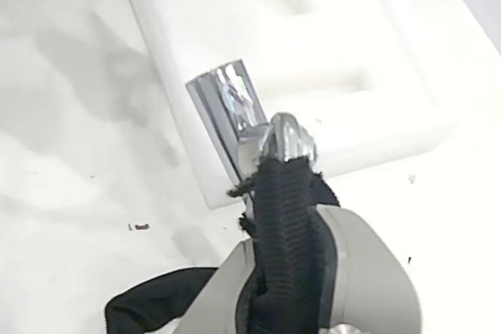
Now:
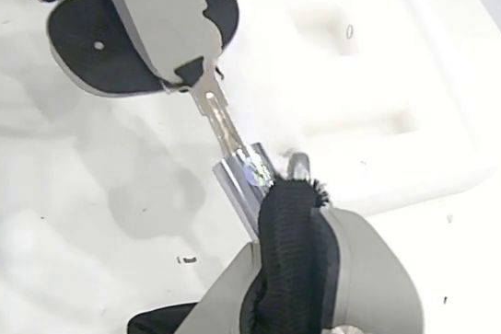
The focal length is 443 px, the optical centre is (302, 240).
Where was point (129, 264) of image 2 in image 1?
[80, 231]
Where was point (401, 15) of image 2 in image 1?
out of view
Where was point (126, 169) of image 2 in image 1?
[74, 135]
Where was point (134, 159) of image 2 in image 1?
[83, 125]
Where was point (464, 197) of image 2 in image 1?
[427, 157]
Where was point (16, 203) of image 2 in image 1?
out of view
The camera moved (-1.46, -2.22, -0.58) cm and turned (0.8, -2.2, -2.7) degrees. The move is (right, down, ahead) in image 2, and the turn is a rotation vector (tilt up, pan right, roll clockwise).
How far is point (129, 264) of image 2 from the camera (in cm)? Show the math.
Match in image 1: (80, 231)
Lens distortion: small
With the camera's turn undone = (80, 231) rotated by (-0.8, 2.2, 2.7) degrees = (101, 227)
Disparity in y = 227 - 264 = -37 px
Pixels from centre = 227 - 240 = -13 px
Depth = (focal length · move down - pixels from centre · move ahead) / disparity = (443 · (-2.22) - (-13) · (-0.58)) / (-37) = (-983.46 - 7.54) / (-37) = -991 / (-37) = 26.8 cm
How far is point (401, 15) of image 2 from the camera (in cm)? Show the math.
Match in image 1: out of view, so can't triangulate
Depth by eye ≈ 36.2 cm
